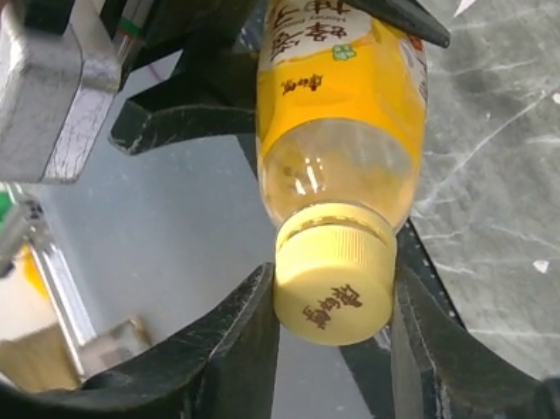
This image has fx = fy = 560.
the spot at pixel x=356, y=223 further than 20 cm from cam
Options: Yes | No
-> No
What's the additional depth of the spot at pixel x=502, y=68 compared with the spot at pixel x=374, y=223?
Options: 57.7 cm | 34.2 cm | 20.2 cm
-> 20.2 cm
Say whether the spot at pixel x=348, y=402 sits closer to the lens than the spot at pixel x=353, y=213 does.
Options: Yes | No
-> No
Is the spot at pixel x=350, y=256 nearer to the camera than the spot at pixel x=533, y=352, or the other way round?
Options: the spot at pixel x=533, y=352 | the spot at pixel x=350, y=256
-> the spot at pixel x=350, y=256
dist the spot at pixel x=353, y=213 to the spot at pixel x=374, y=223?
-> 0.6 cm
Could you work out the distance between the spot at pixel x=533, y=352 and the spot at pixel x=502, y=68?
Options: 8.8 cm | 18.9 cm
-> 18.9 cm
